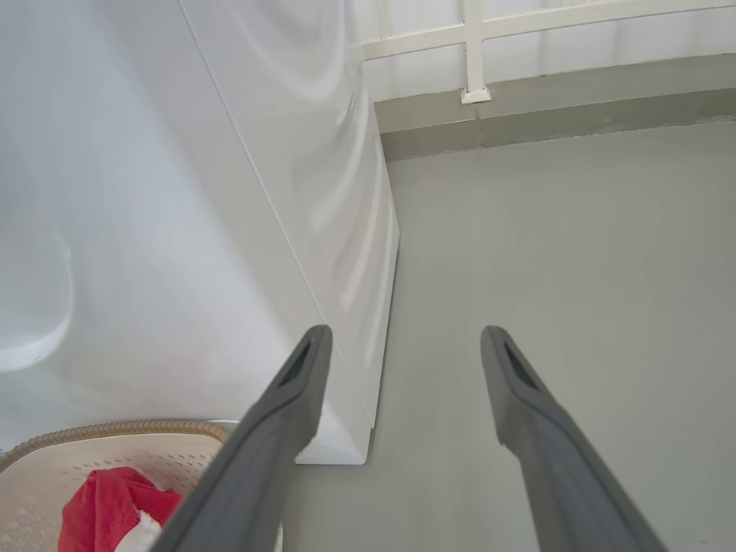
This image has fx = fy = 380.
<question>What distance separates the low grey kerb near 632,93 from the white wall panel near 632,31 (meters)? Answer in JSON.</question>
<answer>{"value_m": 0.222}</answer>
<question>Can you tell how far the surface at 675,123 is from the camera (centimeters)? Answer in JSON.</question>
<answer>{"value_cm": 72.5}</answer>
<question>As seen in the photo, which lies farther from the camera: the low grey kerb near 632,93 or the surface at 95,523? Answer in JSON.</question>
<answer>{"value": "low grey kerb near 632,93"}</answer>
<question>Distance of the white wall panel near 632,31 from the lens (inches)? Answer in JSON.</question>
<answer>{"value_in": 32.5}</answer>
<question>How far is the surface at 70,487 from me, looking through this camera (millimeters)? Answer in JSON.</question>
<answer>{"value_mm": 406}</answer>
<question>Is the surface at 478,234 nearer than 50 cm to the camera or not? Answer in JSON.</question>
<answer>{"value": false}</answer>
